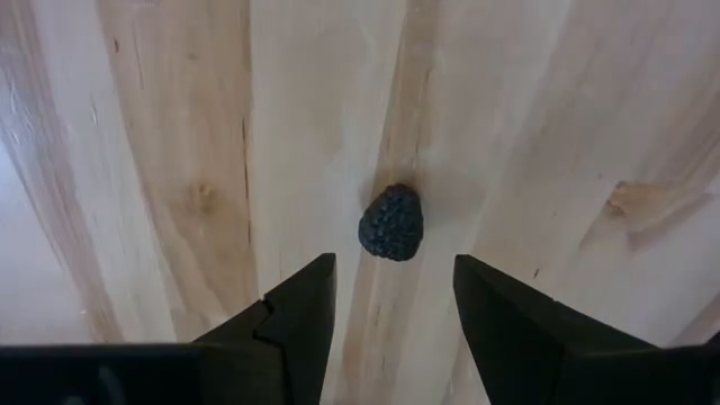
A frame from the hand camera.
Prompt: Tell me which of the surface at x=452, y=61 and the surface at x=663, y=324 sits nearer to the lens.
Response: the surface at x=452, y=61

Prompt: What's the spatial distance between the surface at x=653, y=151 and the surface at x=405, y=24 (meters)?
Response: ~0.105 m

Prompt: What's the camera's distance to the surface at x=154, y=163 (meters)?
Response: ~0.142 m

Prompt: does the surface at x=653, y=151 exceed 0.11 m in distance from the camera
Reply YES or NO.
Response: YES

Prompt: What's the range from the camera to the surface at x=405, y=24 (meters)?
Response: ~0.114 m

